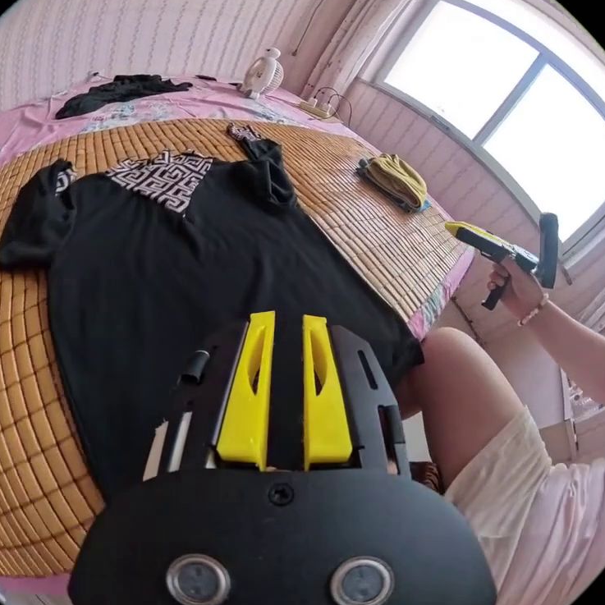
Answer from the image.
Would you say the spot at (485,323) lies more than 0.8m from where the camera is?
yes
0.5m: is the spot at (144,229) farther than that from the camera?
no
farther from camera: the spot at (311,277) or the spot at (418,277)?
the spot at (418,277)
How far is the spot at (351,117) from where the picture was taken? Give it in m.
1.699m
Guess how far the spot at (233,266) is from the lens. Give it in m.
0.324m
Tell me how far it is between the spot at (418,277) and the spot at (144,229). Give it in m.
0.589m
